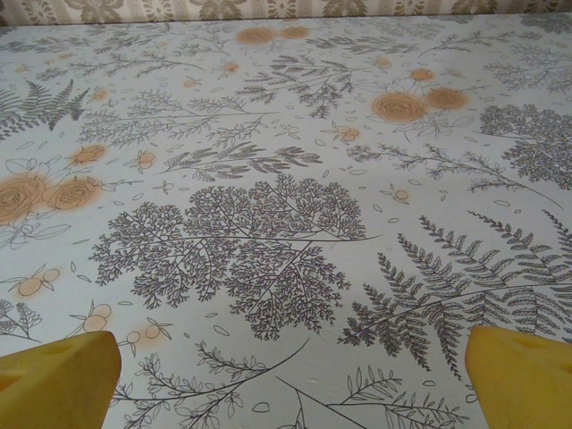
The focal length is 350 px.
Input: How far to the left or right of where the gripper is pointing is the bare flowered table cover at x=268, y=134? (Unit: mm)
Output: 15 millimeters left
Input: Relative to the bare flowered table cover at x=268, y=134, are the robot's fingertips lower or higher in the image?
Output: lower
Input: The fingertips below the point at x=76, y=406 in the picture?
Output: no
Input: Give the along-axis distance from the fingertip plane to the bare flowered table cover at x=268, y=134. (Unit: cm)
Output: 19.0 centimeters
